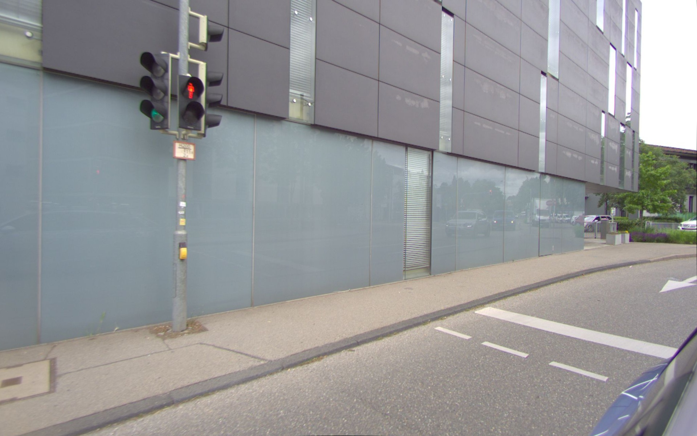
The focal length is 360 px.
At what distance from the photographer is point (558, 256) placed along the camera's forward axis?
465 inches

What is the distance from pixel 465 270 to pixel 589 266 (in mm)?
3525

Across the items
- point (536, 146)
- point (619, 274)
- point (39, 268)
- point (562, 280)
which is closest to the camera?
point (39, 268)

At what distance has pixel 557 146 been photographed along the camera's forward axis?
41.5 feet

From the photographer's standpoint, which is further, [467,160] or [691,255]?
[691,255]

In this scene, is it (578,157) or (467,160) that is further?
(578,157)

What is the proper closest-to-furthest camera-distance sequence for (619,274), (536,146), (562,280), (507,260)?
(562,280), (619,274), (507,260), (536,146)

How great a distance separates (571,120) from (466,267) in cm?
827

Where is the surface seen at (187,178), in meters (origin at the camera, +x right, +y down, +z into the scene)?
(-2.12, -0.47, 4.90)

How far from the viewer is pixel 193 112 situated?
4277 mm

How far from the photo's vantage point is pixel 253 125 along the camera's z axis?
216 inches

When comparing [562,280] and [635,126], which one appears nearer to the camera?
[562,280]

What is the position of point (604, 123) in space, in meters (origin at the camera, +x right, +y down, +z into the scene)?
(11.74, -3.92, 16.25)

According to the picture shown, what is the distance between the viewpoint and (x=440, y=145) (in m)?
8.27

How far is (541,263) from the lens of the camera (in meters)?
10.0

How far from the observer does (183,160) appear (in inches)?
191

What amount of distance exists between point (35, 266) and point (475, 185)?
892 centimetres

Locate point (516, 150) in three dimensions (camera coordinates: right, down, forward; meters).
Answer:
(5.08, -1.80, 10.64)

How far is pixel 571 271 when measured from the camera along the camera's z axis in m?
8.71

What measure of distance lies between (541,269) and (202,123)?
333 inches

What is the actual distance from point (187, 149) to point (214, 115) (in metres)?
0.55

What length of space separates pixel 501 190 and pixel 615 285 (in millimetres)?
3835

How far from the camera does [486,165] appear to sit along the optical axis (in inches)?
388
